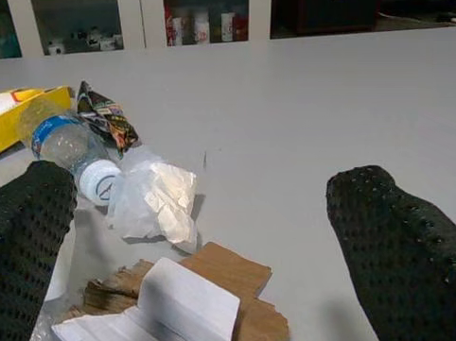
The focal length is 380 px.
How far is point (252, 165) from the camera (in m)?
0.31
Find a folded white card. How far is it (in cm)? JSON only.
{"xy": [167, 316], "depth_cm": 15.7}
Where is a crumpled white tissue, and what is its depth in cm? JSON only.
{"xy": [152, 199], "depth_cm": 22.4}
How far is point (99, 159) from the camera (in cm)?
27.7
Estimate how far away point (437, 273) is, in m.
0.06
